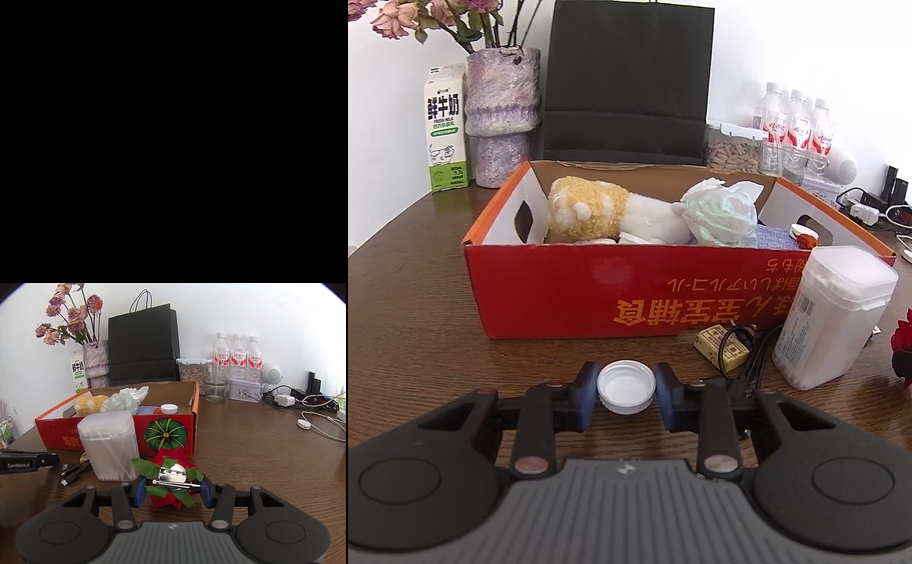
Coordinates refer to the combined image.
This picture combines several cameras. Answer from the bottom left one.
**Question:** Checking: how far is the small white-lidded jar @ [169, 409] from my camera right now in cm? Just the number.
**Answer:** 27.9

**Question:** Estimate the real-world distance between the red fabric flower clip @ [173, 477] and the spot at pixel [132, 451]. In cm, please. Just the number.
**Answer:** 7.8

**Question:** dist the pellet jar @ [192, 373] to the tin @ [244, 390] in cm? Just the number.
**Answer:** 17.6

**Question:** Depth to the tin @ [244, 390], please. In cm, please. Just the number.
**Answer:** 45.9

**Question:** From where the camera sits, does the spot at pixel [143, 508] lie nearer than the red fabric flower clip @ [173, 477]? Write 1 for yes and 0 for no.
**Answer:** 0

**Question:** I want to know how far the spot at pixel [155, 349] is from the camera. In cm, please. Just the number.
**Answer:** 47.4

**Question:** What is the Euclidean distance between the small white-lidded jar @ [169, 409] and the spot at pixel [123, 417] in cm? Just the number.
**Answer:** 11.8

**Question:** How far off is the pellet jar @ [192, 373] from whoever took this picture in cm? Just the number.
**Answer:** 49.8

